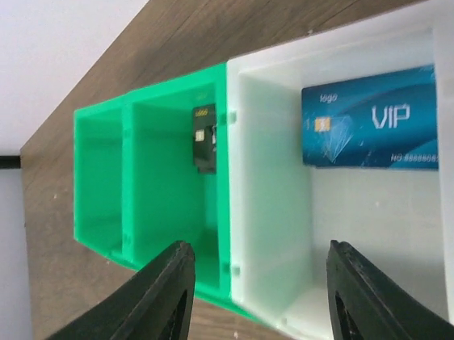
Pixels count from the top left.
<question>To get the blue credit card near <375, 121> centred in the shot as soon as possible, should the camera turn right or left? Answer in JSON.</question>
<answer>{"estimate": "right"}</answer>
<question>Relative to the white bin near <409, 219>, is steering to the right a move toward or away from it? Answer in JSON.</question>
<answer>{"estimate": "toward"}</answer>
